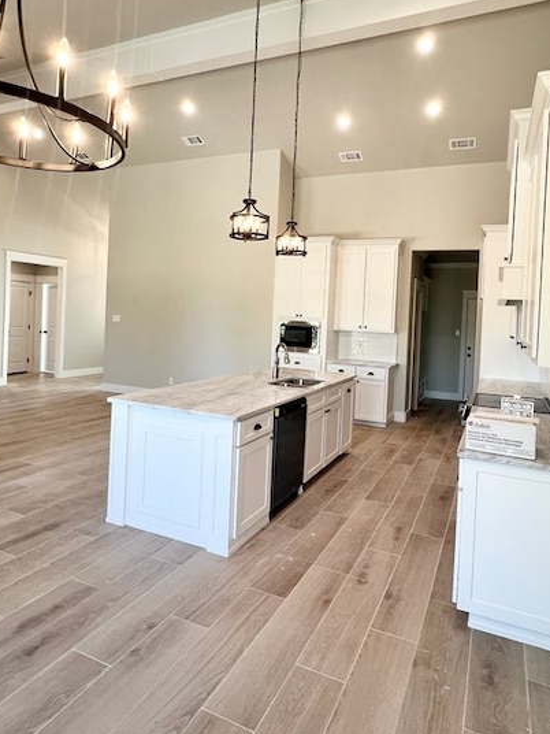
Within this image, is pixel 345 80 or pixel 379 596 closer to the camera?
pixel 379 596

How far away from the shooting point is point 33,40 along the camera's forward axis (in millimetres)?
4515

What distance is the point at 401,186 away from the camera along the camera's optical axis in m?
6.32

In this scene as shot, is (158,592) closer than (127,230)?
Yes

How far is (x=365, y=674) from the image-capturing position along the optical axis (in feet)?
6.73

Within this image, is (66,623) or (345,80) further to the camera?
(345,80)

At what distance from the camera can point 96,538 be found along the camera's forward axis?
3079mm

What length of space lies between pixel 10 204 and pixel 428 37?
6.99 metres

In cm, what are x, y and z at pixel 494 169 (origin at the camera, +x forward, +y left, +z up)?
(578, -284, 258)

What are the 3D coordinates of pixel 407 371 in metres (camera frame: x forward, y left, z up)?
(6.84, -1.93, -0.02)

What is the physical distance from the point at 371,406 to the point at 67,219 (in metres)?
6.75

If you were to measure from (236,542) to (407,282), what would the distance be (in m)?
4.66

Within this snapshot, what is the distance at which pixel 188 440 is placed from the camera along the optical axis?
9.55ft

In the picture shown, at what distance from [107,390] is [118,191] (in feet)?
11.1

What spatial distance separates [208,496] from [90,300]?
7.95m

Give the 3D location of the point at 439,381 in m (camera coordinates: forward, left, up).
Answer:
(8.93, -3.14, -0.21)

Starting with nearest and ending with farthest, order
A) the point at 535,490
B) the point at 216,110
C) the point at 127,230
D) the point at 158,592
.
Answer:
the point at 535,490
the point at 158,592
the point at 216,110
the point at 127,230

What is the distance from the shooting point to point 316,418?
13.2 feet

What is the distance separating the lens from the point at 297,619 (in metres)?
2.38

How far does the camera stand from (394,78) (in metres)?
4.82

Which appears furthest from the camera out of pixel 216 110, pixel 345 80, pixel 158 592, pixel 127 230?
pixel 127 230

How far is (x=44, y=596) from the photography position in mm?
2482

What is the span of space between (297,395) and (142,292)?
5077 millimetres
